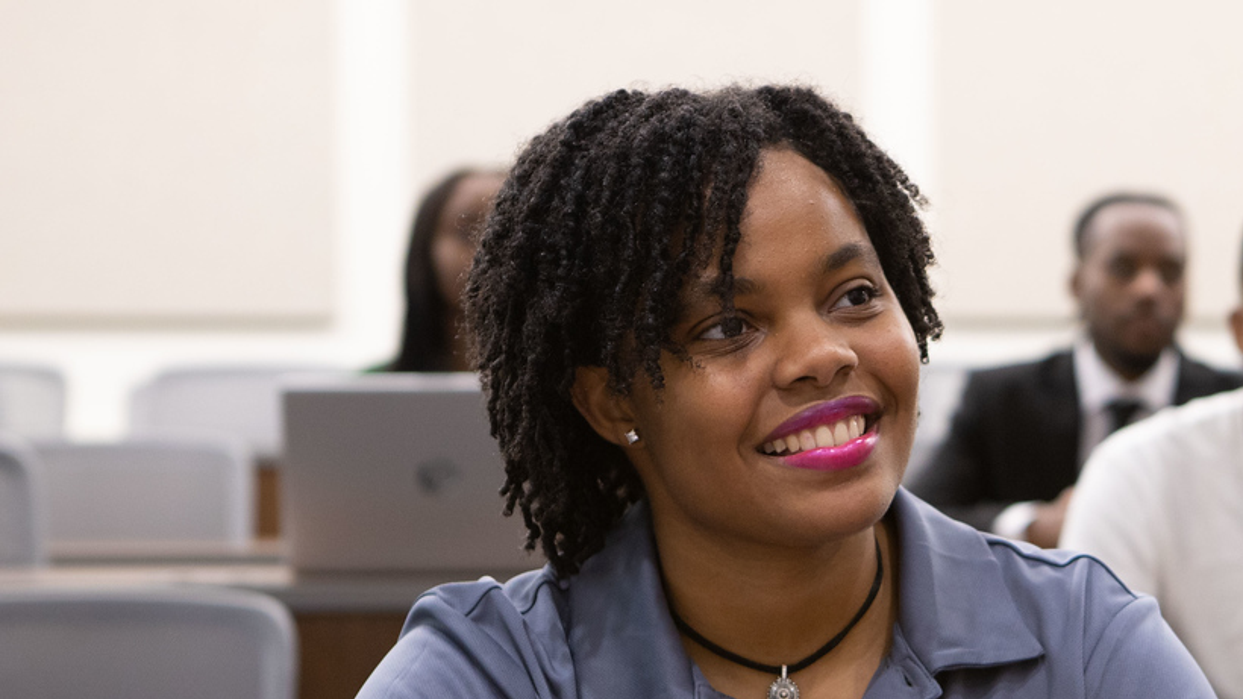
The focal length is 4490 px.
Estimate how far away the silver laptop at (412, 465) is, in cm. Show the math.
Endpoints: (288, 558), (542, 558)
Real size: about 20.6 cm
Apparent size = 542 - 288 = 254 px
Distance = focal length * real size / apparent size = 4490 * 20.6 / 254 = 364.1 cm
